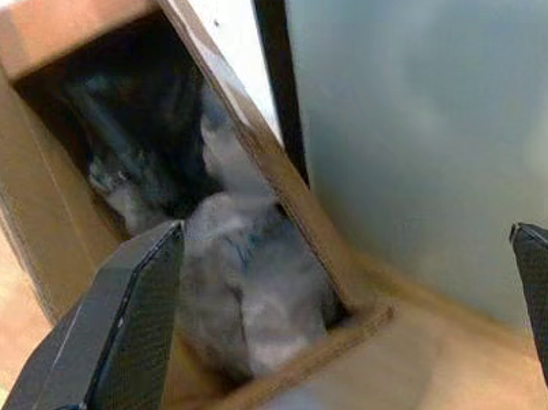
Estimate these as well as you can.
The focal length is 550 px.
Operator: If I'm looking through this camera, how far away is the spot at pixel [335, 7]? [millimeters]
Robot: Estimated at 262 mm.
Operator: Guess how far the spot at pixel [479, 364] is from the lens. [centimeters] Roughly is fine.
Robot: Close to 67 cm.
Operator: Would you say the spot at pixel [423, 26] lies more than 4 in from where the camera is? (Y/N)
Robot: Y.
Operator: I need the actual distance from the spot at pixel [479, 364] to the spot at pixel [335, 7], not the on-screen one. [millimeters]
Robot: Somewhere around 545 mm.
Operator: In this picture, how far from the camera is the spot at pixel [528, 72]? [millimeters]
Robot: Maybe 226 mm.
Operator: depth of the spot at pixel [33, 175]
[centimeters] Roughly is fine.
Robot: I'd say 41 cm.
